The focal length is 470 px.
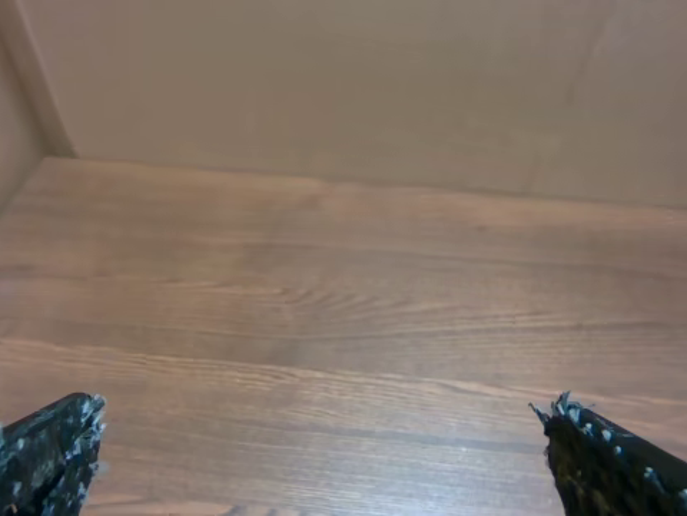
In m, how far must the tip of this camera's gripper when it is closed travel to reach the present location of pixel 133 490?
0.481

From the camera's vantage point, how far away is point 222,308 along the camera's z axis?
0.633m

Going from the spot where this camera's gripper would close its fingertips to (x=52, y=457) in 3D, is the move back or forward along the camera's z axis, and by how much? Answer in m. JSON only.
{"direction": "back", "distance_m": 0.019}

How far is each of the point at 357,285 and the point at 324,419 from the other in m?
0.205

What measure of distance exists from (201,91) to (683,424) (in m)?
0.805

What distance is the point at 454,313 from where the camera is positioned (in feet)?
2.145

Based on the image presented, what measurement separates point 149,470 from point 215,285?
256 millimetres

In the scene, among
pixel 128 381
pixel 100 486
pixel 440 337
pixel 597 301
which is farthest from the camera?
pixel 597 301

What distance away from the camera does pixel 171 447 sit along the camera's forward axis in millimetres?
503

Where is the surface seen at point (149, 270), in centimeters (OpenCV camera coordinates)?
(-28.3, 1.8, 66.9)

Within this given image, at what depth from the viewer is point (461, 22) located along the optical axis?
0.638 meters

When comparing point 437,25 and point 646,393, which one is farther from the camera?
point 437,25

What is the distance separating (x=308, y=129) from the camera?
771 millimetres

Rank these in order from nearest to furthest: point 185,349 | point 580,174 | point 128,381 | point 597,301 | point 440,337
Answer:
point 128,381, point 185,349, point 440,337, point 597,301, point 580,174

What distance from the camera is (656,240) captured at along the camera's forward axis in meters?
0.781

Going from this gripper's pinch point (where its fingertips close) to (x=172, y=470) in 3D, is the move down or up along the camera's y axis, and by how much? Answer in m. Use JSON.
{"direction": "down", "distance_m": 0.193}

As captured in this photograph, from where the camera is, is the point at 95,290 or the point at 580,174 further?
the point at 580,174

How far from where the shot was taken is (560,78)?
27.02 inches

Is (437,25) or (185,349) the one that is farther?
(437,25)

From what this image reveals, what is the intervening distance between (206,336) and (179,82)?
1.328 feet

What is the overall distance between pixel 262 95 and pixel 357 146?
0.176m

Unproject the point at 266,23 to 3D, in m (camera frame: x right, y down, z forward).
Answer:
(-0.109, -0.330, 0.652)

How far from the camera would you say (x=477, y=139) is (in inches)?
30.15

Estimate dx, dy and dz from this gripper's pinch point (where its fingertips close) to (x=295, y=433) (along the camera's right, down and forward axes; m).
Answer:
(-0.051, 0.165, 0.429)

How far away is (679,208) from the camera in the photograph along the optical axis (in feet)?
2.757

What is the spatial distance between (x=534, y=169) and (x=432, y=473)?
1.757 ft

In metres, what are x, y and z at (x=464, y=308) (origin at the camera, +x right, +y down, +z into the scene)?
(0.170, 0.072, 0.661)
